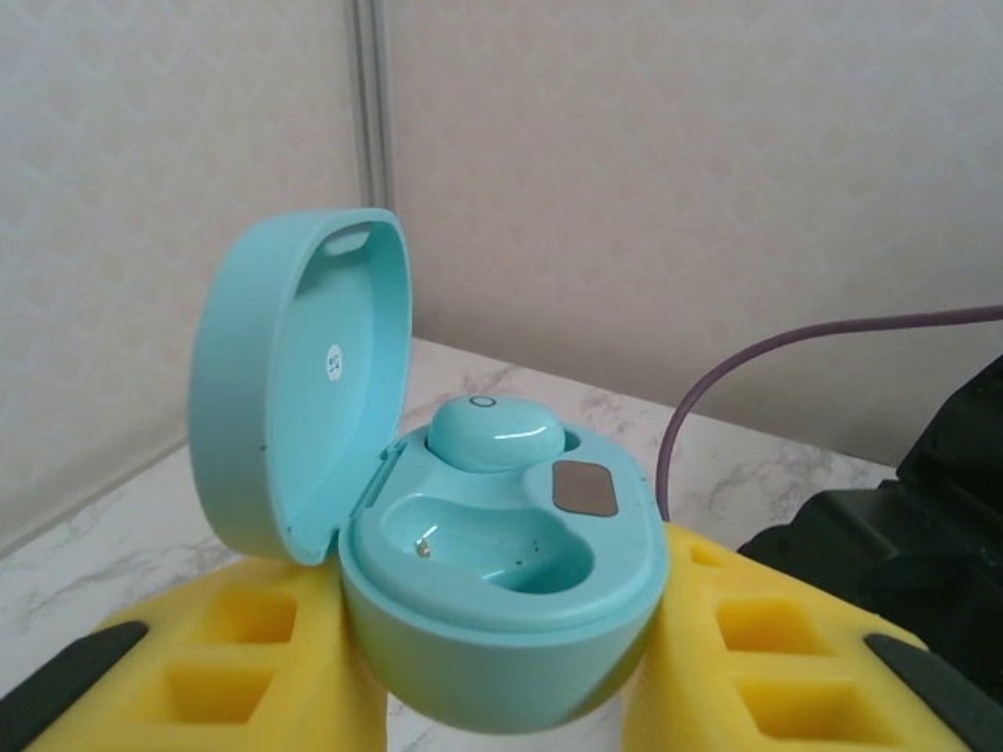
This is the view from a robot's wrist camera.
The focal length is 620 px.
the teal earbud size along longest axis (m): 0.021
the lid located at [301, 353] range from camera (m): 0.076
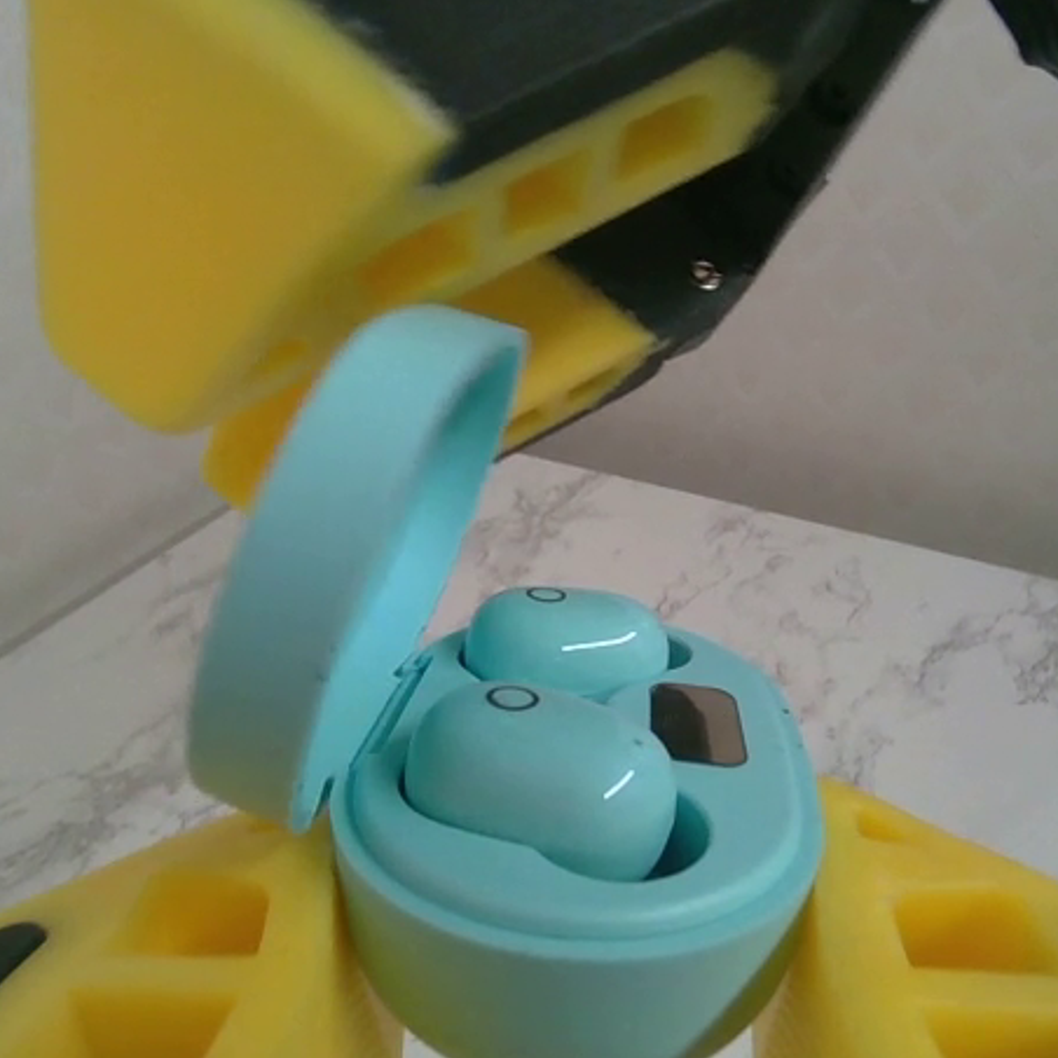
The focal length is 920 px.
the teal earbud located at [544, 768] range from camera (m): 0.063
